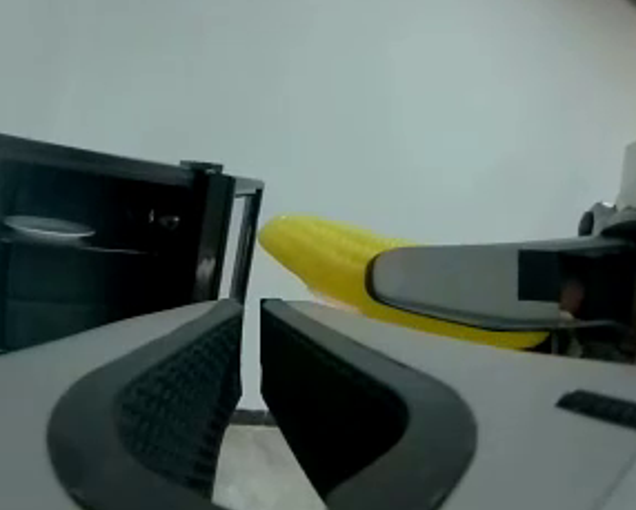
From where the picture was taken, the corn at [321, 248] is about 18 centimeters away.
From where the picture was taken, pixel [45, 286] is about 65 centimeters away.
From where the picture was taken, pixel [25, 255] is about 59 centimeters away.
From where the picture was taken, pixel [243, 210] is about 86 centimeters away.
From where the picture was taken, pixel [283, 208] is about 120 centimeters away.
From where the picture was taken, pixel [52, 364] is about 7 centimeters away.
